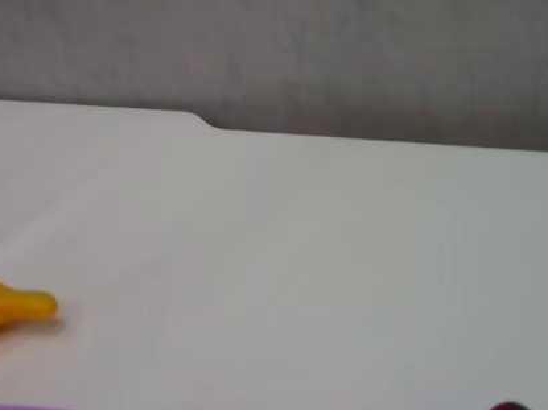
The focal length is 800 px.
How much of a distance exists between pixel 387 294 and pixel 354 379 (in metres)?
0.057

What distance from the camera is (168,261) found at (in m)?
0.454

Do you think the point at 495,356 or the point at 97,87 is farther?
the point at 97,87

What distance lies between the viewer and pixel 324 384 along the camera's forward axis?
0.338 m

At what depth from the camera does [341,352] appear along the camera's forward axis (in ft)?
1.154

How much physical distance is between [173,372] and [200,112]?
31.6 cm

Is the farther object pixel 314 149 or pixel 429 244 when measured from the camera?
pixel 314 149

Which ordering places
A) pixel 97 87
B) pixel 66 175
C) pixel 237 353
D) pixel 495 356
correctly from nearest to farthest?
pixel 495 356 < pixel 237 353 < pixel 66 175 < pixel 97 87

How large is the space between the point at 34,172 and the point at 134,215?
13.3 centimetres

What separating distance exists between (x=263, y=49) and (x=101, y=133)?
6.13 inches

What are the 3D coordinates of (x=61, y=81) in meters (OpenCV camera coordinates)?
(-0.184, -0.108, 0.719)

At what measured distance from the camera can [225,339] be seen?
381 millimetres

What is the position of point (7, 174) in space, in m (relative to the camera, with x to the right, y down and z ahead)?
(-0.197, -0.023, 0.615)

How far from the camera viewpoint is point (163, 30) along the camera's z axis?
622 millimetres

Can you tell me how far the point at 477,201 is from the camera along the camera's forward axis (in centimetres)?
43.0

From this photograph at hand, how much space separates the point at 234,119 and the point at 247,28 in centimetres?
8.1

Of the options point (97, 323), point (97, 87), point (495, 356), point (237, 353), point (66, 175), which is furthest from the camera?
point (97, 87)

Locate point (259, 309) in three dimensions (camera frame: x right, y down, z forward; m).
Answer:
(-0.007, 0.051, 0.395)

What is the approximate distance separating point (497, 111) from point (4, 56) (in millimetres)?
458

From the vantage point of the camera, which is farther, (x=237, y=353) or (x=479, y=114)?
(x=479, y=114)

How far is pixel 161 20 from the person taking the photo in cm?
61.7

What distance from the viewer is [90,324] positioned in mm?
420

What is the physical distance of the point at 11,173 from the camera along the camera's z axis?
0.617 metres
